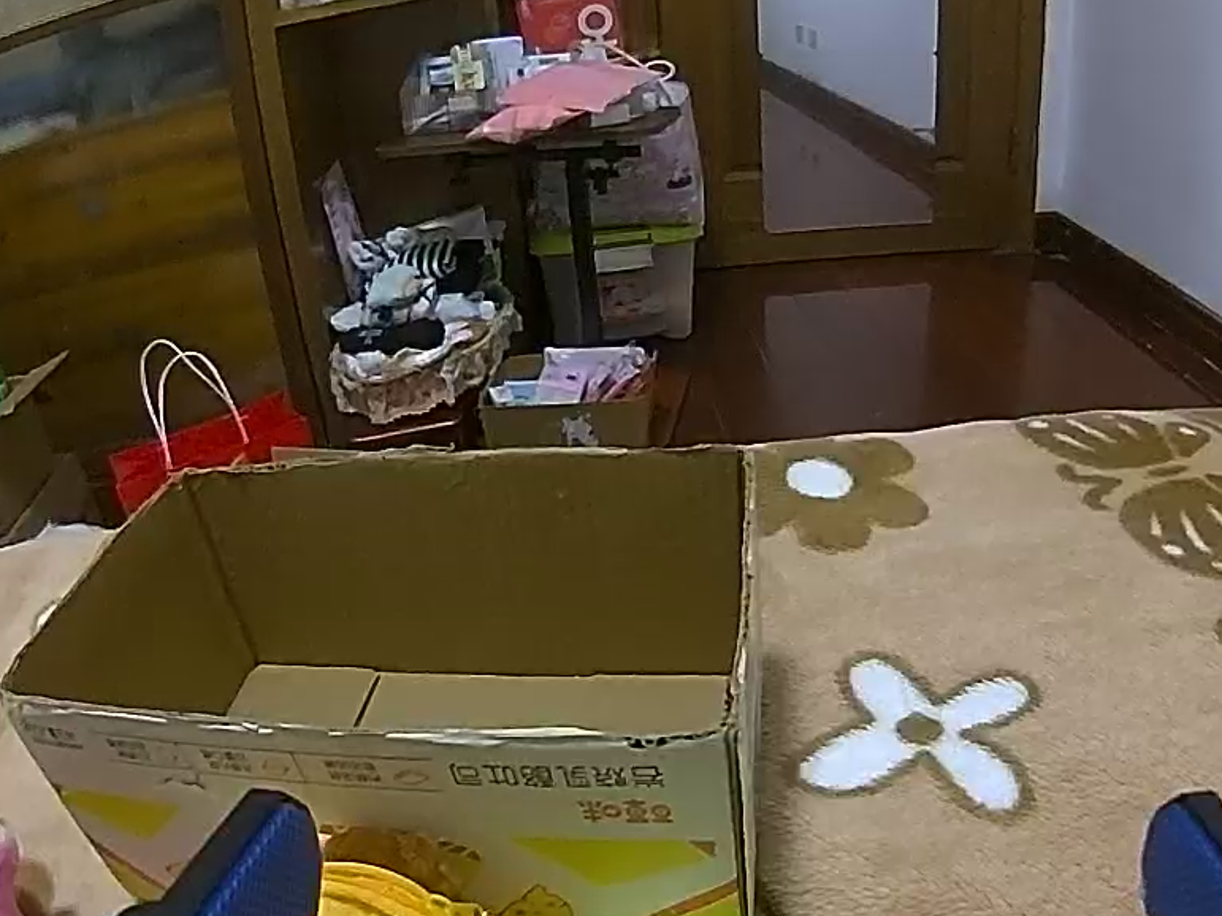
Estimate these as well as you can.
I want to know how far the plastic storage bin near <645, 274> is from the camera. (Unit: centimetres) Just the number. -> 164.2
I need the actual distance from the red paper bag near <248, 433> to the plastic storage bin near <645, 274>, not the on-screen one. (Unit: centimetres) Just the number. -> 84.3
